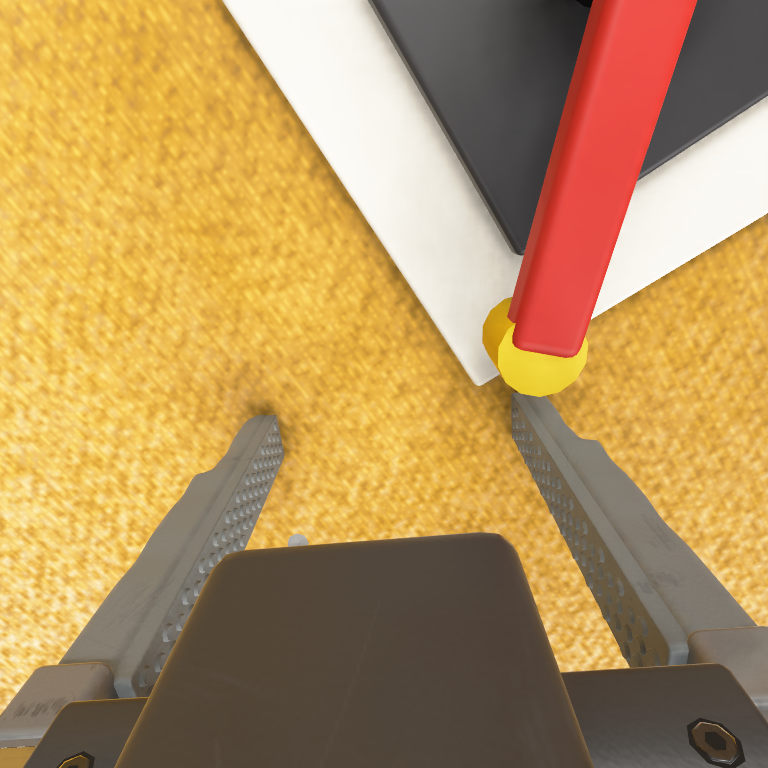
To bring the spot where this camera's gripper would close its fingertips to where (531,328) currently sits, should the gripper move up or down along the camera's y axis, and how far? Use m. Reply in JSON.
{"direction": "up", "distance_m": 0.026}

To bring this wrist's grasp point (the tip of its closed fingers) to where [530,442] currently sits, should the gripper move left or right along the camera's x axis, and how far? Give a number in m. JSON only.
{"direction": "right", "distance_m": 0.040}

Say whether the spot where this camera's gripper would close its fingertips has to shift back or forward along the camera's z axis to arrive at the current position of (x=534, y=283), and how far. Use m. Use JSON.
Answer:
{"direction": "back", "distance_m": 0.069}

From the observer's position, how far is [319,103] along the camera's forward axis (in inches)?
4.99

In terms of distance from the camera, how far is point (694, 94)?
11.8 cm

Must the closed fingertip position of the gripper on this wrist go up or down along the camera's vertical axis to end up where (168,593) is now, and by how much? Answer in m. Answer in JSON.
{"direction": "down", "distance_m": 0.025}

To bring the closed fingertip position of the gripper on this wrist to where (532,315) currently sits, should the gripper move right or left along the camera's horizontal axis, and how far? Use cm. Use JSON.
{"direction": "right", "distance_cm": 2.8}

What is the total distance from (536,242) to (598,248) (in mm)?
12

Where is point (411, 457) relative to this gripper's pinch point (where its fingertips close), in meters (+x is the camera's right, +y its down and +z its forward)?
(0.006, 0.012, 0.004)

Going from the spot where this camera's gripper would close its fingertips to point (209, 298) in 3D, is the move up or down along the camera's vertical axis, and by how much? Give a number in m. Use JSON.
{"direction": "up", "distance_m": 0.042}

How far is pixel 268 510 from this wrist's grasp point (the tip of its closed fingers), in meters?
0.060

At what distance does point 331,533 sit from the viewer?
0.605 ft

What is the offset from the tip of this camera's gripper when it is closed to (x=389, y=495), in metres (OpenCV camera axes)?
(-0.002, 0.027, 0.010)

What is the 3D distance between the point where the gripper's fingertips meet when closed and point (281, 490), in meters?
0.050

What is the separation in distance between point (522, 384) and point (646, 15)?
7.0 centimetres

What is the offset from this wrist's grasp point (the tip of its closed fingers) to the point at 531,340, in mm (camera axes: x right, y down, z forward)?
(28, -24, -65)

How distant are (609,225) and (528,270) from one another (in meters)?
0.017

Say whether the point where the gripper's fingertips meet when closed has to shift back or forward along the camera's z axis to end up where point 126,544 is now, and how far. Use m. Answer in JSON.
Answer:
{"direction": "forward", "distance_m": 0.020}

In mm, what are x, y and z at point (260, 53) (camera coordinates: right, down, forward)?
(-32, -85, 123)

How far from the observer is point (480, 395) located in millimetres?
163
